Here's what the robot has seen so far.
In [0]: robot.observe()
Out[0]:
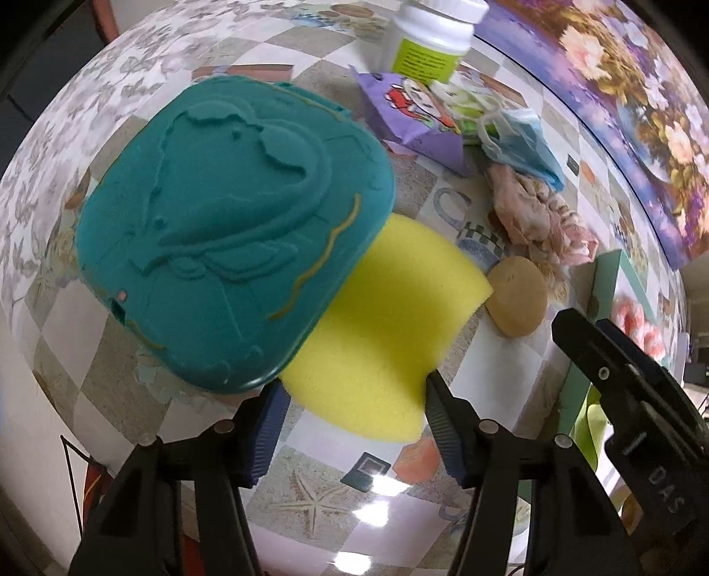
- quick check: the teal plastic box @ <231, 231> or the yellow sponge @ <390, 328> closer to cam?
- The teal plastic box
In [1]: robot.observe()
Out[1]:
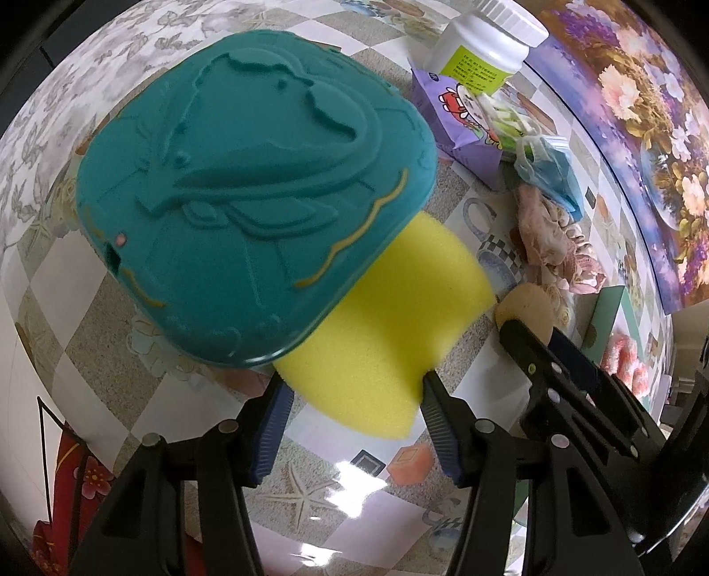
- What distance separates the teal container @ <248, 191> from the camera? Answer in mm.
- 43 mm
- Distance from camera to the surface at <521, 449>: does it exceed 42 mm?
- Yes
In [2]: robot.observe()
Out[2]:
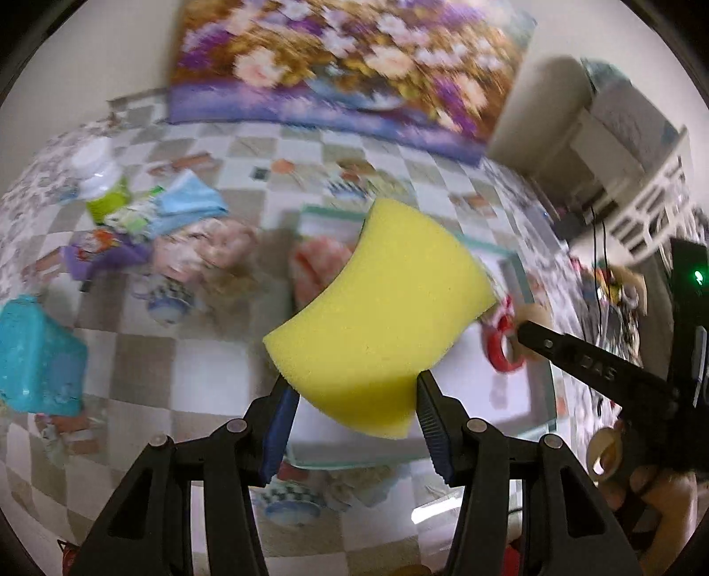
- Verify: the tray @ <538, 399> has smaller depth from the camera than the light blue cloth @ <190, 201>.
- No
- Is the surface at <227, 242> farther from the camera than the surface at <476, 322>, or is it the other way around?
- The surface at <476, 322>
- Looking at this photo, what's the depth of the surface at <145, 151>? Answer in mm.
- 274 mm
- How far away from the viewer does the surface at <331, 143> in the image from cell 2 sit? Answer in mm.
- 367 mm
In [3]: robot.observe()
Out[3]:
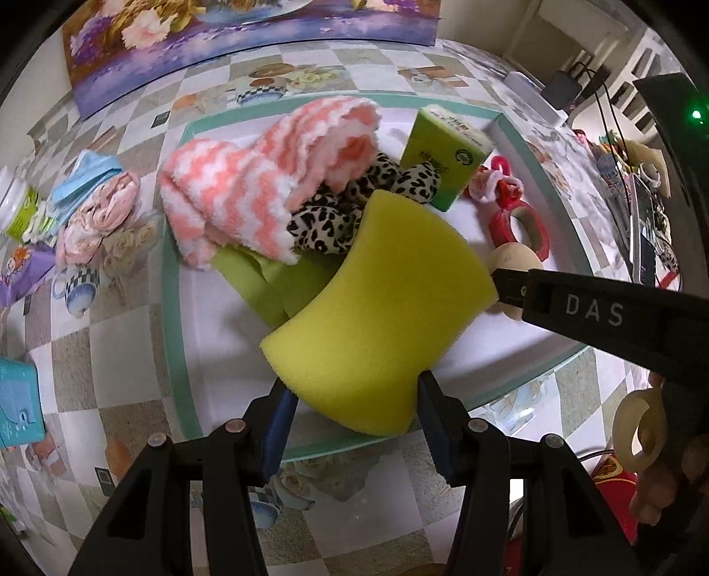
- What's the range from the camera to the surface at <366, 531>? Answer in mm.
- 123 mm
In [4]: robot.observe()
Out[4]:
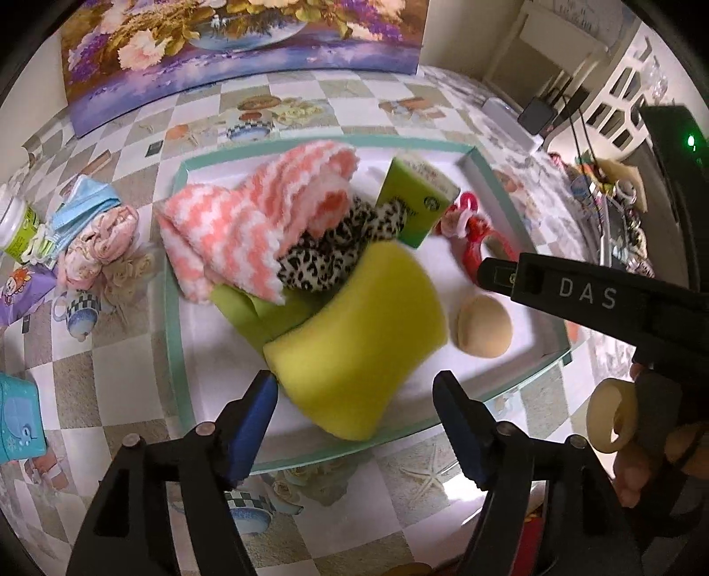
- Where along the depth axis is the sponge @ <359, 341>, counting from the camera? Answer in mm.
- 132 mm
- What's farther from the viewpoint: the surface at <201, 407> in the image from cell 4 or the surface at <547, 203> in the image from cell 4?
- The surface at <547, 203> in the image from cell 4
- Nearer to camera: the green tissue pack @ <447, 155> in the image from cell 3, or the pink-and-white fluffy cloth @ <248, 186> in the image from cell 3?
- The pink-and-white fluffy cloth
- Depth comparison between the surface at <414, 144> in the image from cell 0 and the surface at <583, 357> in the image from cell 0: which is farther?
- The surface at <414, 144> in the image from cell 0
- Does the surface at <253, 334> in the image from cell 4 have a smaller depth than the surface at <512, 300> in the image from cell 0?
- No
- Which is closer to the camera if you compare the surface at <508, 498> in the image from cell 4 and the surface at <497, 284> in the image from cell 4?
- The surface at <508, 498> in the image from cell 4
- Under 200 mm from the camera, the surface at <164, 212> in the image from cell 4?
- Yes
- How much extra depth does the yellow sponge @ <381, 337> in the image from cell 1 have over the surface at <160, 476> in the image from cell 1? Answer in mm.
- 56 mm
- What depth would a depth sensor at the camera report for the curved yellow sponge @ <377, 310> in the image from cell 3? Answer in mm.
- 106 mm
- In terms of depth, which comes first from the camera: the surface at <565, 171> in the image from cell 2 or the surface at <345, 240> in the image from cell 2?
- The surface at <345, 240> in the image from cell 2
